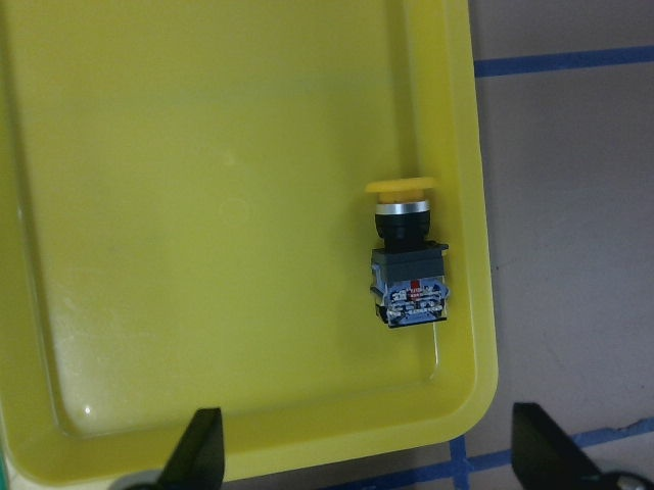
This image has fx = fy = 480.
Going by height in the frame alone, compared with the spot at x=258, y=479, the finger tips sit higher.
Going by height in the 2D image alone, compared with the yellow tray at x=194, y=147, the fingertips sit lower.
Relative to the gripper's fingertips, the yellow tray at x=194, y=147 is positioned 84 mm left, 99 mm up and 106 mm forward.
